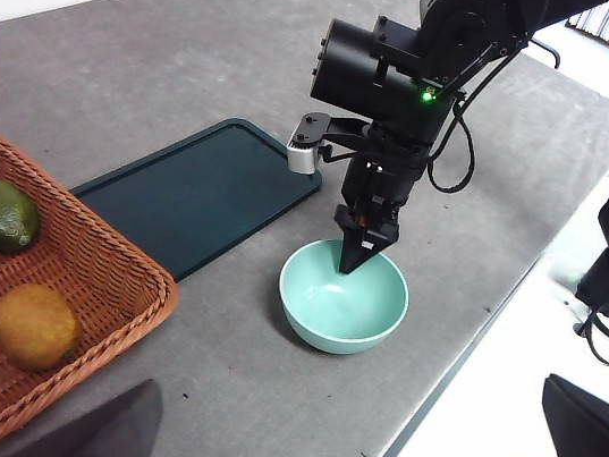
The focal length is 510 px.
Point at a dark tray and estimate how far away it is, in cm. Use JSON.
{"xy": [193, 187], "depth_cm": 59.3}
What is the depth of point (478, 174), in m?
0.729
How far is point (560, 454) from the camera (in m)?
0.112
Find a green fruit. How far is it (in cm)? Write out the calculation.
Location: (7, 216)
Opposite edges: (11, 185), (11, 253)
Span in pixels = 253 - 185 = 68 px
Physical span ≈ 6.1 cm
Distance from the camera = focal length · physical span / span in pixels = 510 · 6.1 / 68 = 45.8 cm
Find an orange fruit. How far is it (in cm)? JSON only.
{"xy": [31, 326], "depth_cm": 38.9}
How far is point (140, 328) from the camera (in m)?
0.397
